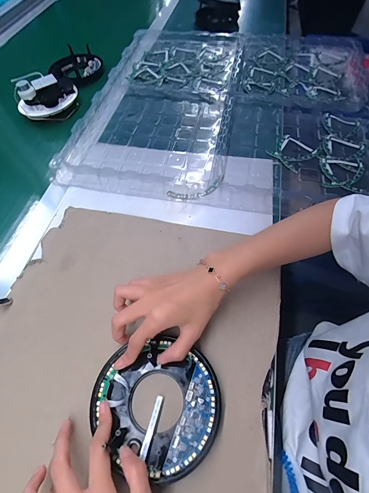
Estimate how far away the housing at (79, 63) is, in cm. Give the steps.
Opposite edges: (87, 44), (58, 79)
Real size ≈ 10.8 cm
Size in pixels = √((87 − 58)² + (79 − 44)²) = 45 px
Focal length ≈ 270 px
Distance = focal length × real size ÷ size in pixels = 270 × 10.8 ÷ 45 = 64.8 cm
